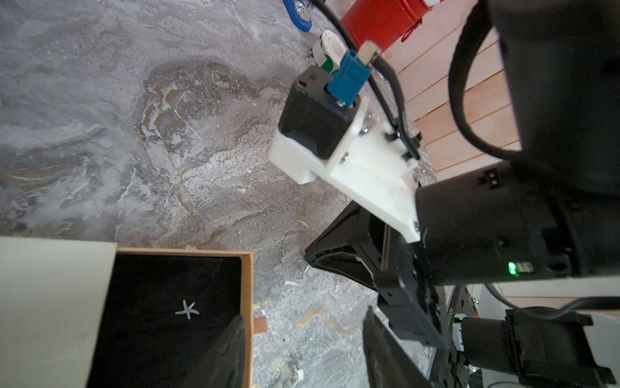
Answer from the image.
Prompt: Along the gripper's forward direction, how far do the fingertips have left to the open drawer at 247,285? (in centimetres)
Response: 4 centimeters along the approach axis.

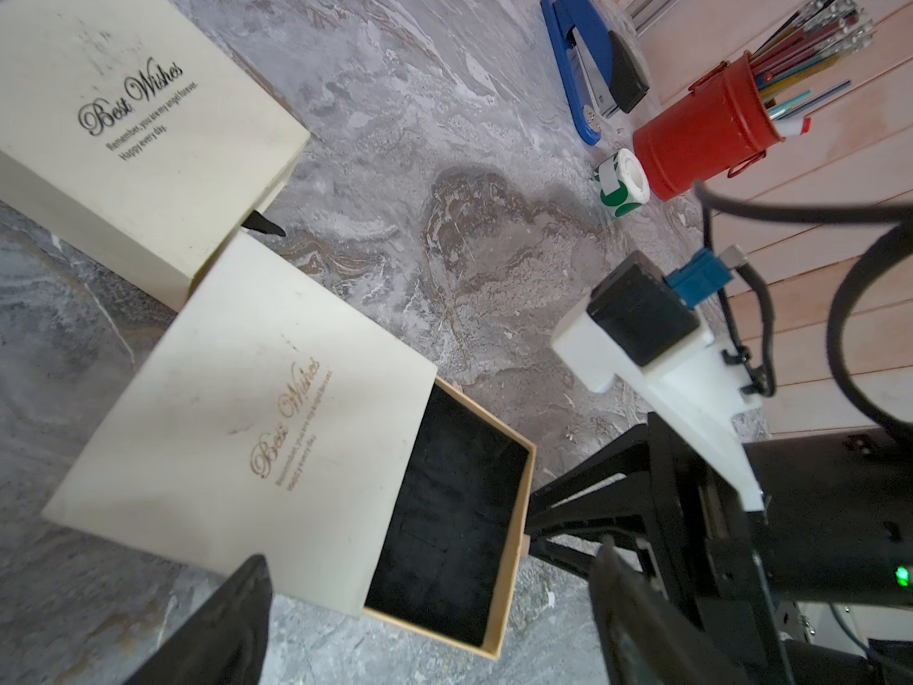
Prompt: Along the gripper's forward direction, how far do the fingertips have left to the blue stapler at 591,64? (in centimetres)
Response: 38 centimeters along the approach axis.

